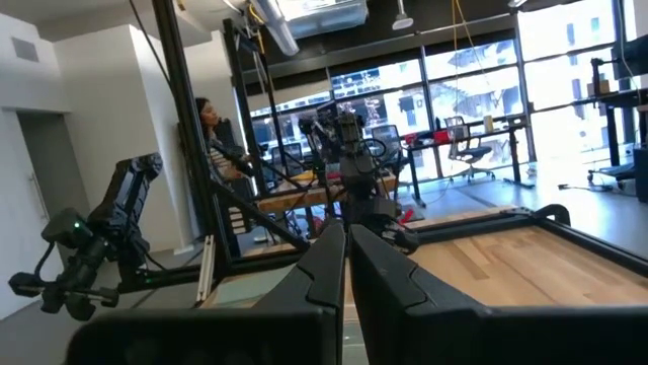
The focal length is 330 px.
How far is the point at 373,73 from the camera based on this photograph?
13.959 ft

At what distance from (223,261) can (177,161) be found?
358.0cm

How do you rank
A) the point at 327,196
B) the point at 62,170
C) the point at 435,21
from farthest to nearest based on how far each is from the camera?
the point at 435,21 > the point at 62,170 > the point at 327,196

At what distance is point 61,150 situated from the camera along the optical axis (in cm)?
356.2

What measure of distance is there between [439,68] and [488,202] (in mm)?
1866

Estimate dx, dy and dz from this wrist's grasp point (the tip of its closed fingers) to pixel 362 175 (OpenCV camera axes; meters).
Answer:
(0.063, -0.031, 0.482)

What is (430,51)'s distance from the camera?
13.781 ft

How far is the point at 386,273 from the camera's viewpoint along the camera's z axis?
2.88 inches

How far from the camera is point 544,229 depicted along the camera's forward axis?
0.684 m

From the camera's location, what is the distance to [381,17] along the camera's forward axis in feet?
13.367

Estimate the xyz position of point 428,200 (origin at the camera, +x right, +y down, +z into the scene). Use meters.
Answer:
(1.300, 0.210, 3.996)

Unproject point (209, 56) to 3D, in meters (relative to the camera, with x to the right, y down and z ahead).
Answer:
(-1.364, -1.529, 3.950)

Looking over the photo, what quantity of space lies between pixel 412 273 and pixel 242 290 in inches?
25.82

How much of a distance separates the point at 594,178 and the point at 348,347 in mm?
4219

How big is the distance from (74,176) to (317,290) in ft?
14.812

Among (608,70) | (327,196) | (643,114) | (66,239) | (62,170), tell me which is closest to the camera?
(66,239)

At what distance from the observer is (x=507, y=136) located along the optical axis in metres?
4.151

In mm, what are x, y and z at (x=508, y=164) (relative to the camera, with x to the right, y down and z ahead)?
(2427, -236, 4239)

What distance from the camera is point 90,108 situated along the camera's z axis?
3.608 m

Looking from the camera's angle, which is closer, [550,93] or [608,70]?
[608,70]

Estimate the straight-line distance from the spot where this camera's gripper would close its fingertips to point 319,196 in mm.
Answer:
1573

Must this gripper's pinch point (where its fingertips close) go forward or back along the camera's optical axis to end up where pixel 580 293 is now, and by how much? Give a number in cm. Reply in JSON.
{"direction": "forward", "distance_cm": 33.8}

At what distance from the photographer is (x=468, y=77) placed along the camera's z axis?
424.0 cm

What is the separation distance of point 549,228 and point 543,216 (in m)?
0.041

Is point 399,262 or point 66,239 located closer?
point 399,262

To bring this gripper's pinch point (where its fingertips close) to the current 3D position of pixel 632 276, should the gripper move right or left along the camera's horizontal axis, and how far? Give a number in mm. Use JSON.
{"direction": "right", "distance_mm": 430}

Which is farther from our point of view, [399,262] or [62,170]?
[62,170]
